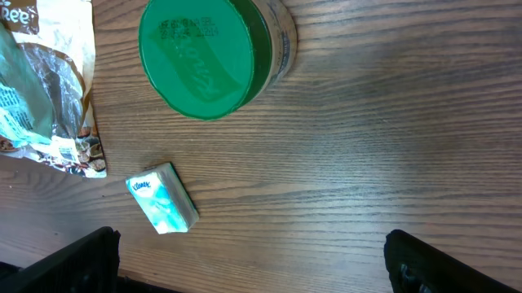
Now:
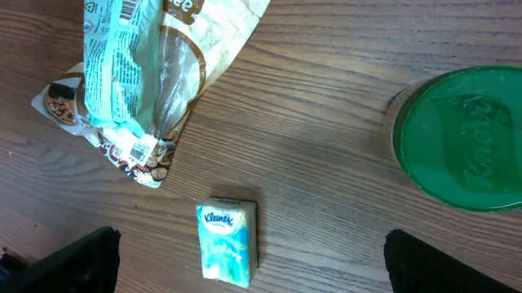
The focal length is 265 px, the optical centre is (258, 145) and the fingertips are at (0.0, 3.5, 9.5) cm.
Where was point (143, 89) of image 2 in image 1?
[28, 104]
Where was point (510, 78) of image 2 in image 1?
out of view
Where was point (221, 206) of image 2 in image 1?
[141, 174]
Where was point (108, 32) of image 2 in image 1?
out of view
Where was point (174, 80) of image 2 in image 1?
[58, 86]
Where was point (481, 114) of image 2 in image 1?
[181, 34]
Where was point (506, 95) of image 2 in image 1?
[183, 10]
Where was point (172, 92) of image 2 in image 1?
[62, 96]
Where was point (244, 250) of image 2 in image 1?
[170, 203]
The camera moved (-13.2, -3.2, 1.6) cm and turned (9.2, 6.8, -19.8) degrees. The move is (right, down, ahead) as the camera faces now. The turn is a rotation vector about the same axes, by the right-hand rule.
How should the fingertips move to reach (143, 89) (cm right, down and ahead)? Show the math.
In image 1: (28, 104)
Lens distortion: small
Without the rotation = (28, 104) rotated by (-9.2, -6.8, 19.8) degrees = (1, 57)
Shift in x = 1 - 143 = -142 px
Pixels from centre = 1 - 258 = -257 px
Depth = (focal length * move right - pixels from centre * move ahead) / shift = (265 * (-13.2) - (-257) * 1.6) / (-142) = (-3498 - (-411.2)) / (-142) = -3086.8 / (-142) = 21.7 cm
Right of the camera = (x - centre x) * depth / focal length = (143 - 258) * 21.7 / 265 = -9.4 cm
Down from the camera = (y - centre y) * depth / focal length = (89 - 145) * 21.7 / 265 = -4.6 cm
Offset = (right, down, depth) - fingertips = (-9.4, -4.6, 21.7) - (0.0, 3.5, 9.5) = (-9.4, -8.1, 12.2) cm
Would the fingertips close on that exact spot? no
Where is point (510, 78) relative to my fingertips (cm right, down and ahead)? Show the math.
In image 1: out of view, so can't triangulate
Depth by eye ≈ 10.8 cm
Right of the camera = (x - centre x) * depth / focal length = (510 - 258) * 10.8 / 265 = 10.3 cm
Down from the camera = (y - centre y) * depth / focal length = (78 - 145) * 10.8 / 265 = -2.7 cm
Offset = (right, down, depth) - fingertips = (10.3, -2.7, 10.8) - (0.0, 3.5, 9.5) = (10.3, -6.2, 1.3) cm
Would the fingertips close on that exact spot? no
